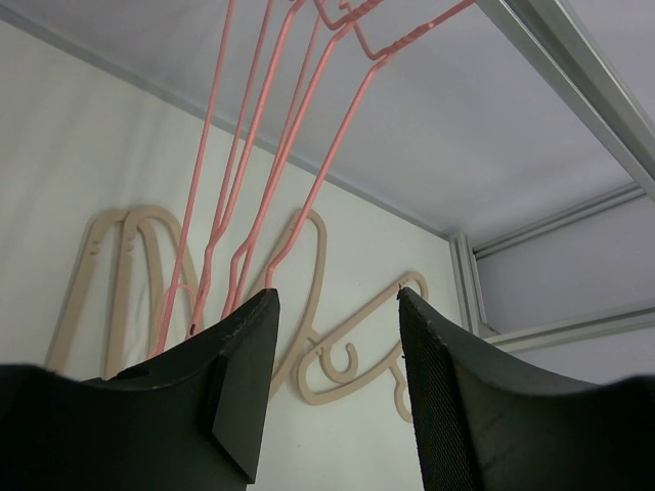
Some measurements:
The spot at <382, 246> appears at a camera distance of 85.1 centimeters.
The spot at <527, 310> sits 97.9 centimeters from the camera.
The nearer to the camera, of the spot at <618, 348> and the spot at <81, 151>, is the spot at <81, 151>.
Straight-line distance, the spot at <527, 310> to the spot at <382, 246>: 42.7 centimeters.
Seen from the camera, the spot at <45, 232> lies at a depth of 45.7 centimeters.
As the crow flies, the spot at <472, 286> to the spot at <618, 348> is 31.2 centimeters.
